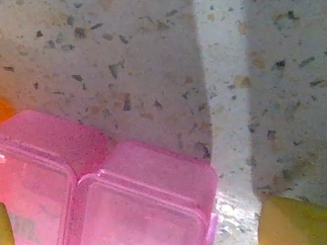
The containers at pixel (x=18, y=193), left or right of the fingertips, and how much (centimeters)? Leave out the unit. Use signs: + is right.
-2.5
